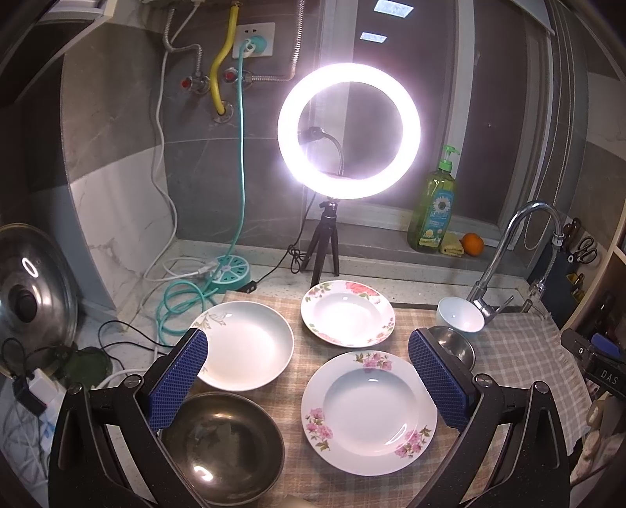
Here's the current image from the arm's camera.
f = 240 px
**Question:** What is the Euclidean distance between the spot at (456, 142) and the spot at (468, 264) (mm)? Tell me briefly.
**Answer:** It comes to 356 mm.

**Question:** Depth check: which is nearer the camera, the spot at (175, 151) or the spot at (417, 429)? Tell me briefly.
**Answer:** The spot at (417, 429).

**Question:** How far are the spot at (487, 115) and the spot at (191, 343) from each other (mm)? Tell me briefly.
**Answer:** About 863 mm, straight-line.

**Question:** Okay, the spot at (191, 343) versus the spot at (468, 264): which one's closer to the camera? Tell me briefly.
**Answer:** The spot at (191, 343) is in front.

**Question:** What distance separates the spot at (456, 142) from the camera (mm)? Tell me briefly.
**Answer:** It's 528 mm away.

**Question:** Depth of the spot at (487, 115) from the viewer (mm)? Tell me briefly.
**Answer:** It's about 486 mm away.

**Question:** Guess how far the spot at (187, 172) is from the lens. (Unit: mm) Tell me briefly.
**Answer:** The camera is 511 mm from the spot at (187, 172).

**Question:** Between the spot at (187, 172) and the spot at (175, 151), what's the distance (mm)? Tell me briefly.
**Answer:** They're about 65 mm apart.

